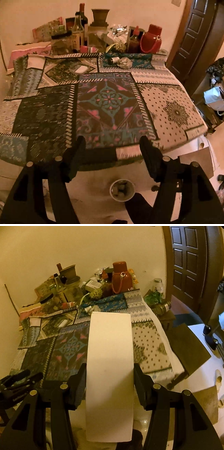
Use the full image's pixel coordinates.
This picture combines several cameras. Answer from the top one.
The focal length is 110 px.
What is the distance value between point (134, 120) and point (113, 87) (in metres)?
0.13

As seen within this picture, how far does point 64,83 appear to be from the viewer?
0.32 meters

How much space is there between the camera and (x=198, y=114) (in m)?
0.29

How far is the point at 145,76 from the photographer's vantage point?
387 mm

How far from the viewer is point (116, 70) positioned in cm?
38.8

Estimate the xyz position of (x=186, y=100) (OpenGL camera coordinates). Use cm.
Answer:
(28.6, 4.2, -33.1)

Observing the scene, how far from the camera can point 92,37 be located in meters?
0.39

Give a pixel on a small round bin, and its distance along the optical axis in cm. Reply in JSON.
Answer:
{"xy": [121, 189], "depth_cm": 65.5}

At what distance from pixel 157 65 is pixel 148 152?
50.6cm

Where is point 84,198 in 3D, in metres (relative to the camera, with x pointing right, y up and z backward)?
(-0.219, -0.696, -0.621)

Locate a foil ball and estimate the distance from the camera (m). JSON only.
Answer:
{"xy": [124, 63], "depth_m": 0.379}

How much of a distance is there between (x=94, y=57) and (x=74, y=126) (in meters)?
0.32

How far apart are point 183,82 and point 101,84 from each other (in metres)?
1.75

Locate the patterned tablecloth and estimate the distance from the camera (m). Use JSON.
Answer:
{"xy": [109, 106], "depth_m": 0.281}

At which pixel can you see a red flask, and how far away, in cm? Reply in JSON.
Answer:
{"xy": [150, 41], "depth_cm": 38.7}

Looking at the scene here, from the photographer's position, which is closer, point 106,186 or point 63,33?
point 63,33

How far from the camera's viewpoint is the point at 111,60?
0.40 metres

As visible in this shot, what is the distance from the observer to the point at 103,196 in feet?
2.14

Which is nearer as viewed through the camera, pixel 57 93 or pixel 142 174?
pixel 57 93

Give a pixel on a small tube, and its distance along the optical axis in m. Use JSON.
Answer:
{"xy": [113, 60], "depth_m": 0.395}

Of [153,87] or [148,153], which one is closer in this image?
[148,153]

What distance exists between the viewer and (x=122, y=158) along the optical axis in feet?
0.69
